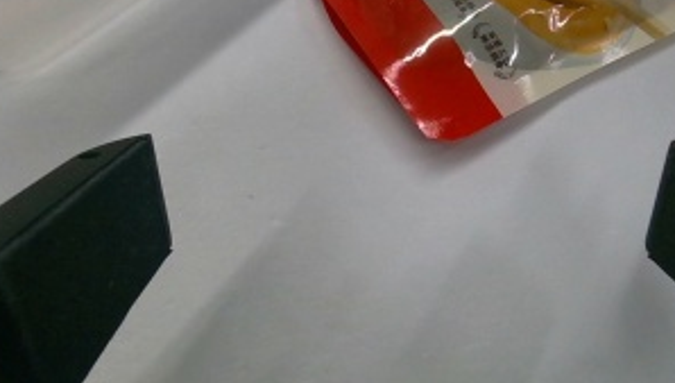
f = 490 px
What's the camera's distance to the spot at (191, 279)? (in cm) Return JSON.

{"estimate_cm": 12.6}

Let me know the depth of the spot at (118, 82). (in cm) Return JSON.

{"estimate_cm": 15.4}

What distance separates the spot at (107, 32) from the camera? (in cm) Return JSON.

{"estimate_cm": 16.3}

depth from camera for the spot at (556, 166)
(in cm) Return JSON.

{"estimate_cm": 12.8}

